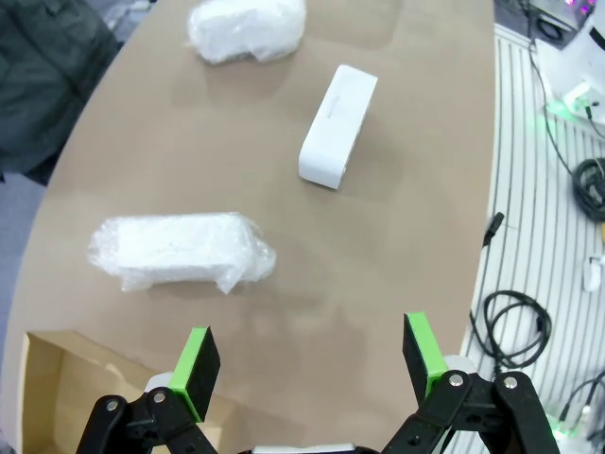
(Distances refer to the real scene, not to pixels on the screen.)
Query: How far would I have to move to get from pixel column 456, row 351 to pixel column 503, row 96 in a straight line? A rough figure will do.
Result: Measured point to point, pixel column 456, row 351 and pixel column 503, row 96 are 0.54 metres apart.
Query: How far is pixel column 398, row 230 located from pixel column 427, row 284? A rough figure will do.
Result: The Euclidean distance from pixel column 398, row 230 to pixel column 427, row 284 measures 0.07 metres.
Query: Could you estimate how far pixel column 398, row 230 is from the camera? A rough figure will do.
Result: The distance between the lens and pixel column 398, row 230 is 0.39 metres.
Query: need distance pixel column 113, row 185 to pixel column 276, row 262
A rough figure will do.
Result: The estimated distance from pixel column 276, row 262 to pixel column 113, row 185 is 0.24 metres.
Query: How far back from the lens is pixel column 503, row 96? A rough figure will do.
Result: The camera sees pixel column 503, row 96 at a depth of 0.59 metres.
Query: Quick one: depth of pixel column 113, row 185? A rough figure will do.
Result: Measured from the camera, pixel column 113, row 185 is 0.40 metres away.
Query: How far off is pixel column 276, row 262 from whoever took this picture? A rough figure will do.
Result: The picture puts pixel column 276, row 262 at a depth of 0.38 metres.
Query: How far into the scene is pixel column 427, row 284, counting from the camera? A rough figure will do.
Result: Measured from the camera, pixel column 427, row 284 is 0.38 metres away.
